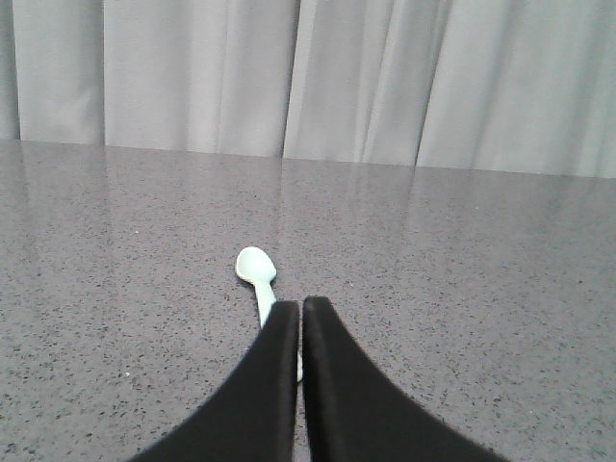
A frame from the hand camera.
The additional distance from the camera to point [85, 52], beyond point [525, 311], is 298 mm.
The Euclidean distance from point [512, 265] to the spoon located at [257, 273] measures 257 mm.
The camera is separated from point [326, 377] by 82 mm.
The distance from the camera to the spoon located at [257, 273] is 377 mm.
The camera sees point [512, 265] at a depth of 467 mm.
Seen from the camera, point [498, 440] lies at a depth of 255 mm.
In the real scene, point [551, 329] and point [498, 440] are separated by 141 mm, point to point.
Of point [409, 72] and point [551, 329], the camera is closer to point [551, 329].
